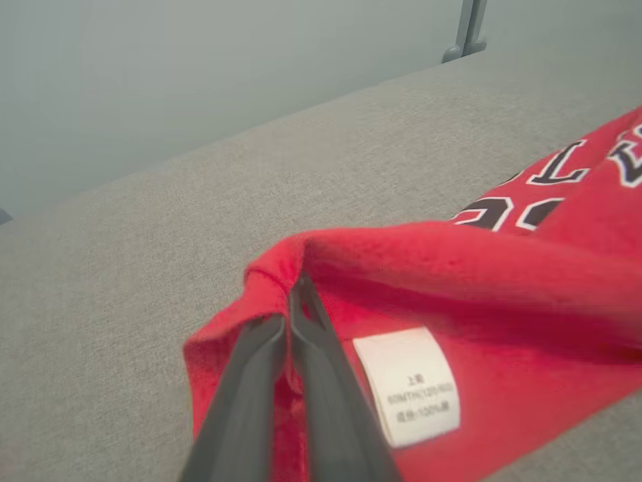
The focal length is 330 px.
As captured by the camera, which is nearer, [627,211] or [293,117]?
[627,211]

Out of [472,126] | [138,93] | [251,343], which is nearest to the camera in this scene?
[251,343]

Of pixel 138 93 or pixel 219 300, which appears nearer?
pixel 219 300

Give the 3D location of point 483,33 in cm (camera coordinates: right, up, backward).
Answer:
(33.4, 42.7, -71.1)

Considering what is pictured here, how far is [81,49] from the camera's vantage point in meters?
0.43

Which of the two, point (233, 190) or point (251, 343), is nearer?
point (251, 343)

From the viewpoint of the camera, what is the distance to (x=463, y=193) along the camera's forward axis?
0.23 m

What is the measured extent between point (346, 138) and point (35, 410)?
281mm

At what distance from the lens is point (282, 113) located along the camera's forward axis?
62.3 cm

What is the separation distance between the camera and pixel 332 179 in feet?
0.82

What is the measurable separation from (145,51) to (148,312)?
451 millimetres

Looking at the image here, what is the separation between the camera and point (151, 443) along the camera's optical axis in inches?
5.47

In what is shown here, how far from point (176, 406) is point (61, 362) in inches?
3.12

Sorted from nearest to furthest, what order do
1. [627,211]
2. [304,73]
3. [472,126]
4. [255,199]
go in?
[627,211] < [255,199] < [472,126] < [304,73]

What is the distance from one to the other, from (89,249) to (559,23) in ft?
3.33

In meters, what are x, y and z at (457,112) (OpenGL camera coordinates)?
(0.118, 0.112, -0.300)

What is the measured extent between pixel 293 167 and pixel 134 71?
1.256 feet

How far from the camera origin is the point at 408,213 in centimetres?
22.0

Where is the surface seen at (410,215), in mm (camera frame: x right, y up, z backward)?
(57, 16, -218)

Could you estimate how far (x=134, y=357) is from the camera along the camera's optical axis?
166mm

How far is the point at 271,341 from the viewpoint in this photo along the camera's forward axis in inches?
2.96

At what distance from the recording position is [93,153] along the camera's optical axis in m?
0.52

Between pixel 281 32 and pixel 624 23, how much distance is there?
466 millimetres
